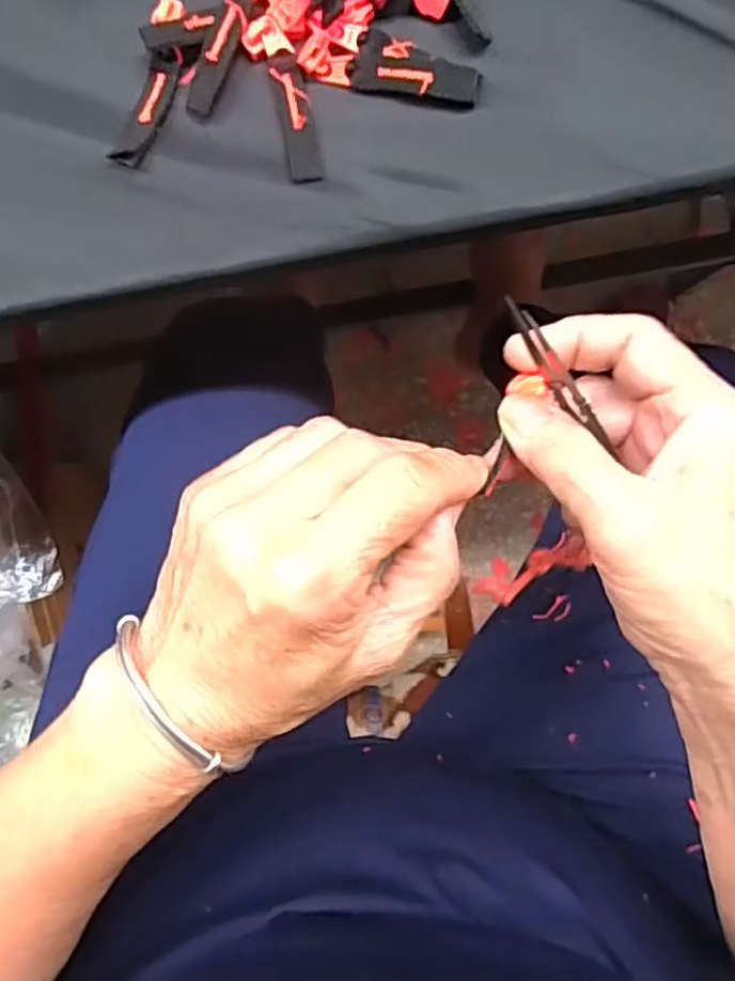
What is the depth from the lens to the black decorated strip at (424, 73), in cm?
26.7
